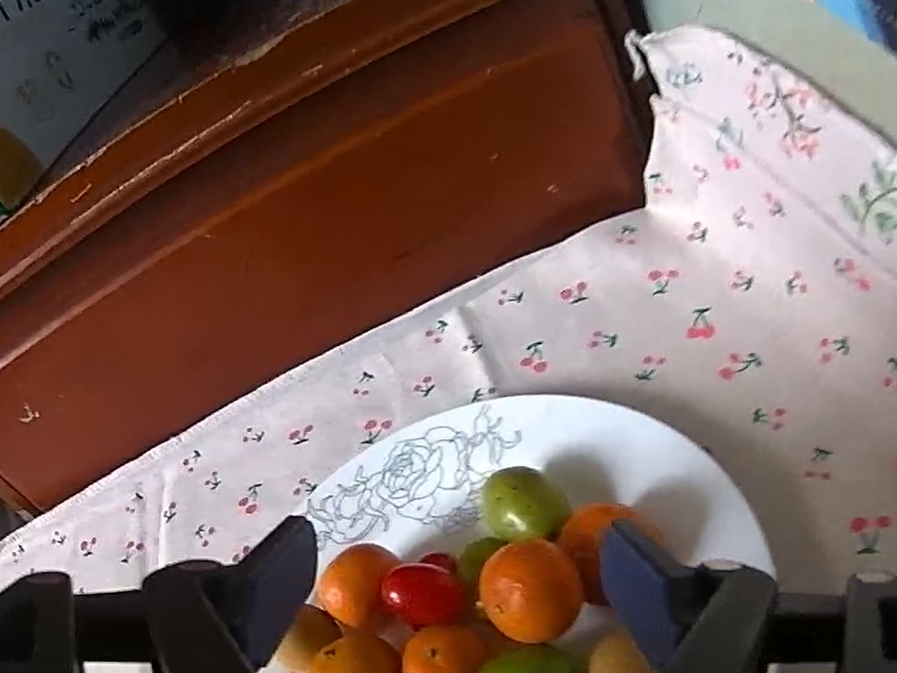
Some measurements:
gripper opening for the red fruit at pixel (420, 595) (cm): 3
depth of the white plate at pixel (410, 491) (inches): 11
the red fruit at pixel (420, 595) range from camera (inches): 9
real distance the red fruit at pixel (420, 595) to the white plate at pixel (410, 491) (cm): 7
